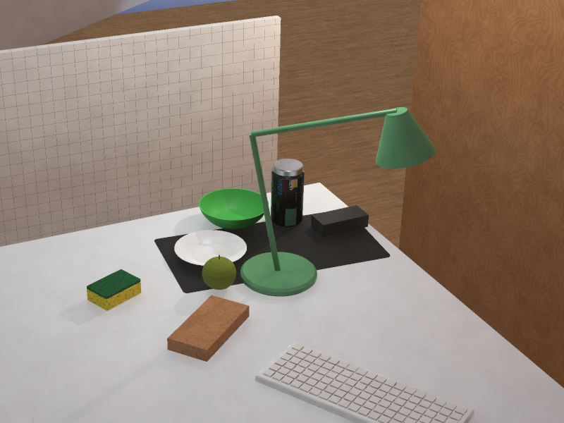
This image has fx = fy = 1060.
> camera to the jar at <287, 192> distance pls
approximately 2.33 m
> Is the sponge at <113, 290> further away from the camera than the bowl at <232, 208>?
no
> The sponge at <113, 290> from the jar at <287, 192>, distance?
approximately 0.47 m
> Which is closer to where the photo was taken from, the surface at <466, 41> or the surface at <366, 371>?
the surface at <366, 371>
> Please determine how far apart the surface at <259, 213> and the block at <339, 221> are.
approximately 0.19 m
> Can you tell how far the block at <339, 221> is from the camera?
approximately 2.34 m
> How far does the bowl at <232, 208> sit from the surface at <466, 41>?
approximately 0.65 m
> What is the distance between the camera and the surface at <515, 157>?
approximately 2.29 m
